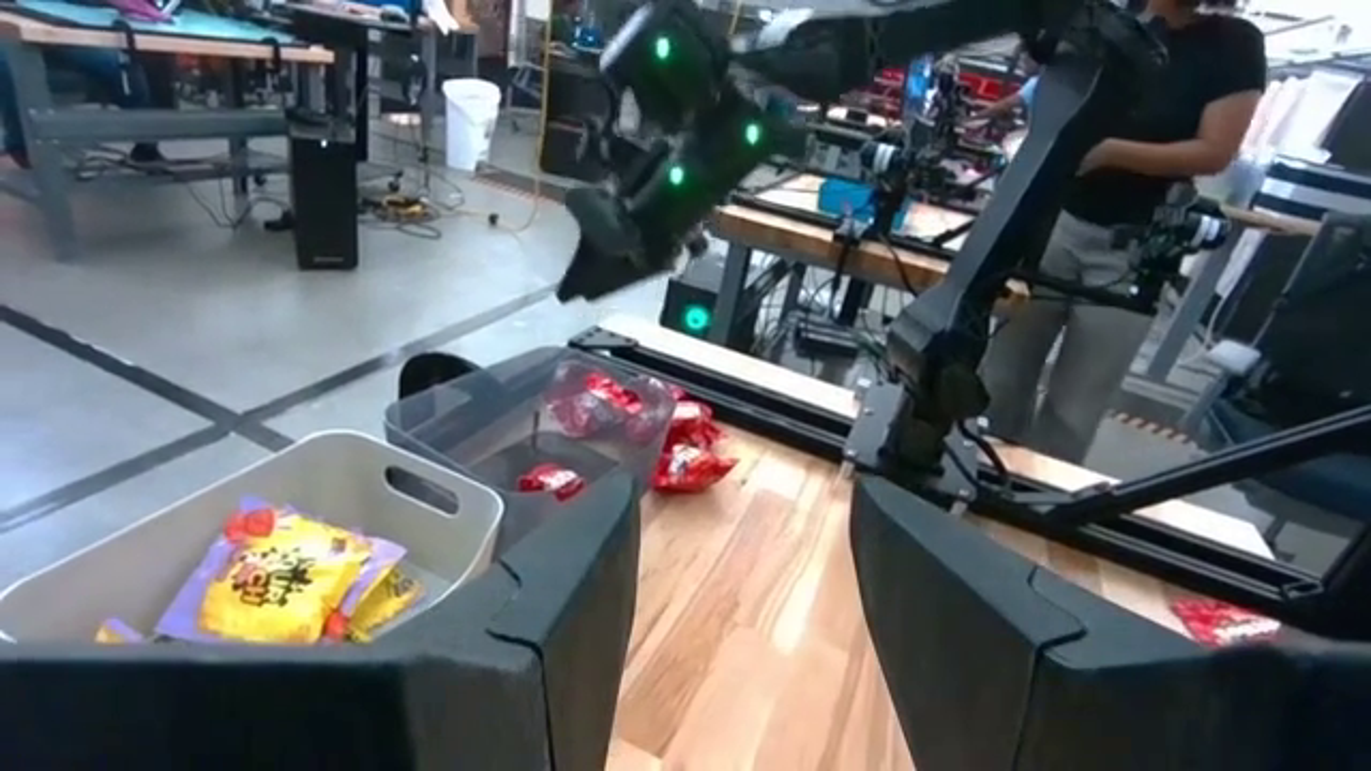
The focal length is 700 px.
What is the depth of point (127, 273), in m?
2.711
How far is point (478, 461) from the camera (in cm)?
57.4
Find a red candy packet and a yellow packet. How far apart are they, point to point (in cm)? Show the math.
Red candy packet: pixel (1222, 624), depth ≈ 55.4 cm
Yellow packet: pixel (397, 592), depth ≈ 41.1 cm
Offset in the image plane ≈ 60.8 cm
Depth offset = 55.4 − 41.1 = 14.3 cm
Total distance = √(offset in the image plane² + depth offset²) = √(60.8² + 14.3²) = 62.5 cm
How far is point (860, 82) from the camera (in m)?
0.478
